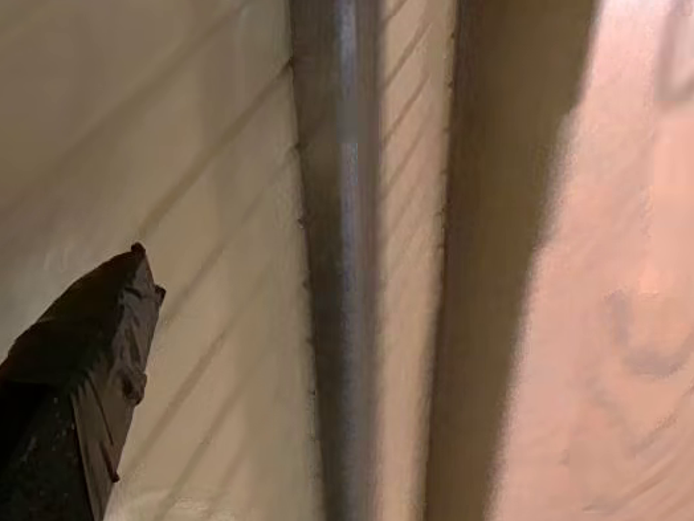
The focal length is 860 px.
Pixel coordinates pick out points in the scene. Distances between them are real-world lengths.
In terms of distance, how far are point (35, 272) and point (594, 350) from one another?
49.1cm

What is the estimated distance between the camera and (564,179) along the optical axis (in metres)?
0.499

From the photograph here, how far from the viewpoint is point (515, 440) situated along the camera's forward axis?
656 mm

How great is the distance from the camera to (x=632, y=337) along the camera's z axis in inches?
21.84

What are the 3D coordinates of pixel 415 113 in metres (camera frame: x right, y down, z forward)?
(0.025, -0.053, 0.318)

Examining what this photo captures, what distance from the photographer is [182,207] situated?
170 mm

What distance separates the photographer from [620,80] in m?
0.450

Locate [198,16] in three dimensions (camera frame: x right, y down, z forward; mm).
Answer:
(-26, -42, 157)

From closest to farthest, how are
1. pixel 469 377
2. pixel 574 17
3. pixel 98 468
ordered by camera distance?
1. pixel 98 468
2. pixel 574 17
3. pixel 469 377

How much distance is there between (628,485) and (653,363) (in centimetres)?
13.6

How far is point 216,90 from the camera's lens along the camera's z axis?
0.556 ft

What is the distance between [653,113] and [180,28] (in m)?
0.356

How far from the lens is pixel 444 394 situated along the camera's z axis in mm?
650

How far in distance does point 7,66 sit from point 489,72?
37.6cm

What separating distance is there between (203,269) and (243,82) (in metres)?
0.039

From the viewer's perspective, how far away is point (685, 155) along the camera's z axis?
1.520 ft

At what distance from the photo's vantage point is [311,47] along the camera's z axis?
189mm

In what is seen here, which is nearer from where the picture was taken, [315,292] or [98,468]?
[98,468]

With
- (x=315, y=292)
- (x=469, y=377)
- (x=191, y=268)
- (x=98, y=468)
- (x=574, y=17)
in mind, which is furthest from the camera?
(x=469, y=377)

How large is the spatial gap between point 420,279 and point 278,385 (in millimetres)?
166

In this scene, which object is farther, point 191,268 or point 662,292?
point 662,292

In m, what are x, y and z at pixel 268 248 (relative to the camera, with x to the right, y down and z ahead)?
(-0.018, -0.003, 0.210)

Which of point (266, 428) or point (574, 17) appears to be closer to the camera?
point (266, 428)
